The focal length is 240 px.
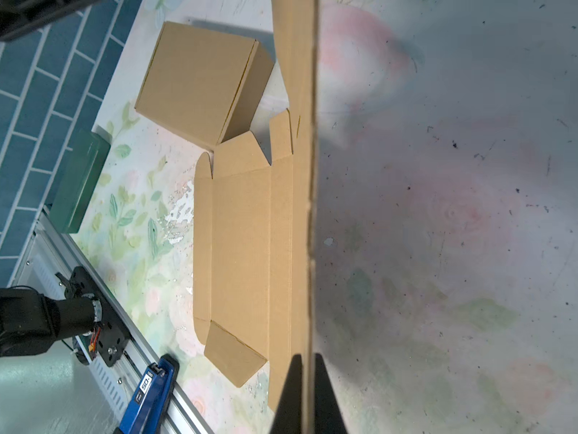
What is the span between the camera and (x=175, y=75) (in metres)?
0.390

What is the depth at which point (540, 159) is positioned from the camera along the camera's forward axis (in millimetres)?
216

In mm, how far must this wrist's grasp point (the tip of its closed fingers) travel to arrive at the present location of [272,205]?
189

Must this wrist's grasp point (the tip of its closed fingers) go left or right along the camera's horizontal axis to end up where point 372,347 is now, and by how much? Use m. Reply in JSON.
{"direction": "right", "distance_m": 0.089}

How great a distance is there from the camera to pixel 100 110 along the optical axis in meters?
0.555

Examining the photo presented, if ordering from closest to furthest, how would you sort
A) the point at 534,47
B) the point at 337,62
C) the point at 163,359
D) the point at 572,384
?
the point at 572,384
the point at 534,47
the point at 337,62
the point at 163,359

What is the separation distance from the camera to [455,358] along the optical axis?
0.227 meters

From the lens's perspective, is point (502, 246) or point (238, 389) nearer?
point (502, 246)

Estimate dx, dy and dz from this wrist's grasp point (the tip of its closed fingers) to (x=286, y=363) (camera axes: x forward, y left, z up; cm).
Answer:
(15.0, 0.7, -8.4)

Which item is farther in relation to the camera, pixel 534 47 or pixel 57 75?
pixel 57 75

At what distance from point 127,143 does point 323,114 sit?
0.402 meters

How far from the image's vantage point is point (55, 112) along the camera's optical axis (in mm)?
559

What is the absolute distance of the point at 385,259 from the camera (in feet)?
0.871

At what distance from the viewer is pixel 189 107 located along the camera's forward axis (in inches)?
14.59

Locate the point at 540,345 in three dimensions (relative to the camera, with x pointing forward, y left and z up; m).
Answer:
(0.200, -0.226, -0.108)

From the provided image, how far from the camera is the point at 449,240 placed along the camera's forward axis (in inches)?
9.48

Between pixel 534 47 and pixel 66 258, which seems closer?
pixel 534 47

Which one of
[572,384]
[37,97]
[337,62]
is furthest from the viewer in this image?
[37,97]

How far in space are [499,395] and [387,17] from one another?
0.396m

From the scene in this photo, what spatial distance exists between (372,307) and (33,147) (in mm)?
735

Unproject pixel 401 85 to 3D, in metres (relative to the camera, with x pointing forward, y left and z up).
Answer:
(0.280, -0.131, 0.142)

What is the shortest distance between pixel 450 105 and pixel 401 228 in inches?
5.23

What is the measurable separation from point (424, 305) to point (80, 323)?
21.63 inches

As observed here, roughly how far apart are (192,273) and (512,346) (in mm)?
403

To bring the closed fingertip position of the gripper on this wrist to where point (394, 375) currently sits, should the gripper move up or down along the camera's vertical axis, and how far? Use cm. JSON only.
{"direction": "down", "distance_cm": 10.4}

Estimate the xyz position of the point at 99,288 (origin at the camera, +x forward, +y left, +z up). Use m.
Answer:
(0.493, 0.365, -0.131)

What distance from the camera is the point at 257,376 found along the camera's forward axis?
32.2cm
